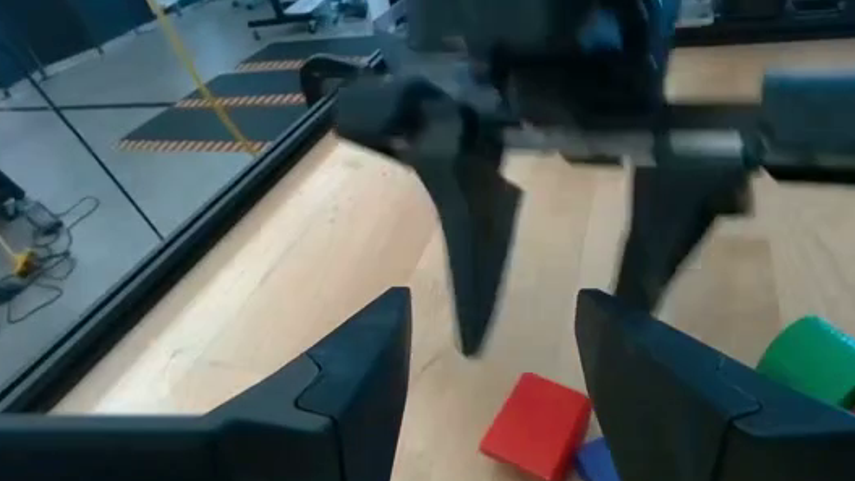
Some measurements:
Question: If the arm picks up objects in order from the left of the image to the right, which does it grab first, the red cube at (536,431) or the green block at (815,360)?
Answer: the red cube

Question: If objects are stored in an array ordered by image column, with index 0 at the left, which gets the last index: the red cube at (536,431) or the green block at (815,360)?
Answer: the green block

